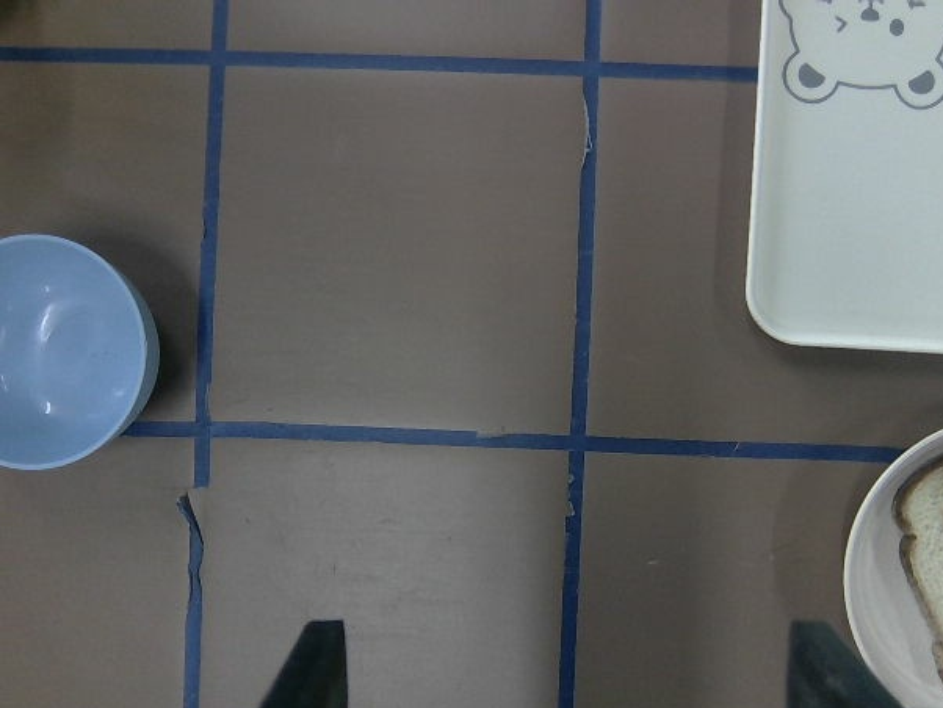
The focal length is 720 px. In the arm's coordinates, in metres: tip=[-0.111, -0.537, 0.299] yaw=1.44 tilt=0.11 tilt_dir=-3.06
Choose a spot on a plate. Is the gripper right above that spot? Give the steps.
Plate: pixel (876, 596)
Where the gripper would land: (536, 469)
Error right in the image ≈ 0.212 m
Error up in the image ≈ -0.081 m
Image right, in the arm's axes = (cos(yaw), sin(yaw)) = (cos(1.44), sin(1.44)) = (0.130, 0.991)
Image up, in the arm's axes = (-sin(yaw), cos(yaw)) = (-0.991, 0.130)
Move = error right × image right + error up × image up = 0.212 × (0.130, 0.991) + (-0.081) × (-0.991, 0.130) = (0.108, 0.200) m
New position = tip + move = (-0.111, -0.537) + (0.108, 0.200) = (-0.003, -0.337) m
Length of the move = √(0.108² + 0.200²) = 0.227 m
Lined up (within 0.02 m)? 0.227 ≥ 0.02, so no
